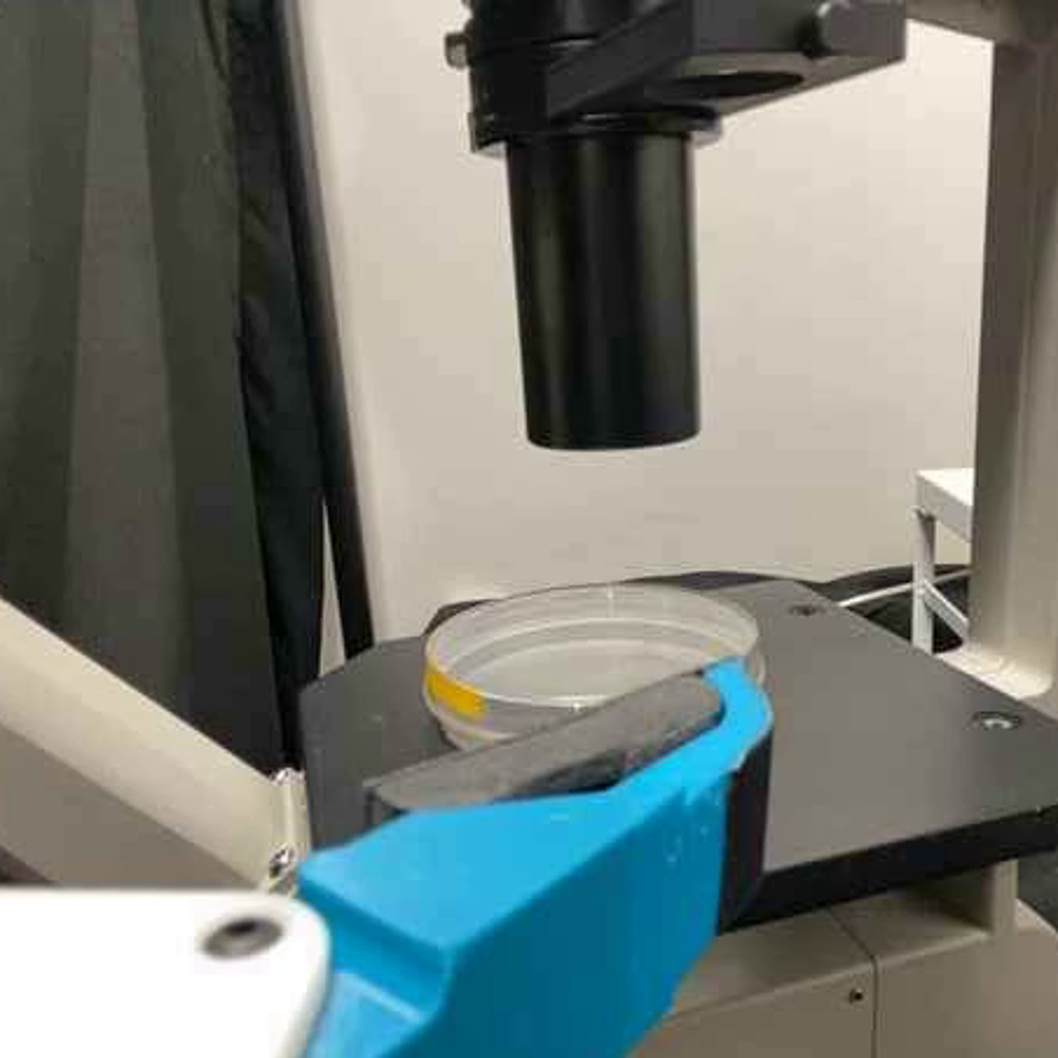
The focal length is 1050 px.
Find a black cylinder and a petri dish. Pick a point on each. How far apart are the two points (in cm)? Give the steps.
Black cylinder: pixel (602, 200), depth ~ 23.9 cm
Petri dish: pixel (516, 665), depth ~ 28.3 cm
Offset across the image ~ 11.2 cm
Depth offset = 28.3 - 23.9 = 4.4 cm
Total distance = sqrt(offset across the image**2 + depth offset**2) = sqrt(11.2**2 + 4.4**2) = 12.0 cm
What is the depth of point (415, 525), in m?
1.17
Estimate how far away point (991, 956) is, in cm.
27.2
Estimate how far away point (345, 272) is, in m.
1.11
